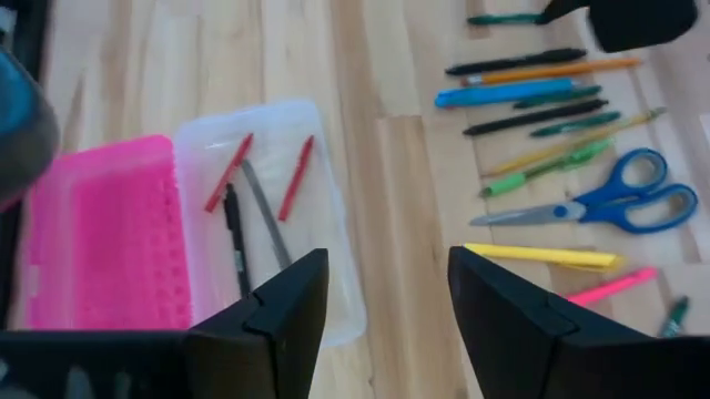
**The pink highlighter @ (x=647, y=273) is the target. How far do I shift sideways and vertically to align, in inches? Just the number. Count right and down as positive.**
[9.4, 4.2]

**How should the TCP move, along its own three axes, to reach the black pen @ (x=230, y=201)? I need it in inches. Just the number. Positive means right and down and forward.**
[-5.1, 2.3, 8.6]

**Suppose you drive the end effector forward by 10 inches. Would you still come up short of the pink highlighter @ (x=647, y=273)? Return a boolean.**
False

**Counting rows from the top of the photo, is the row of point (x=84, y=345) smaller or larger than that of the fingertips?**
Larger

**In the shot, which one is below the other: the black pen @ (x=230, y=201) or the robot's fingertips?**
The robot's fingertips

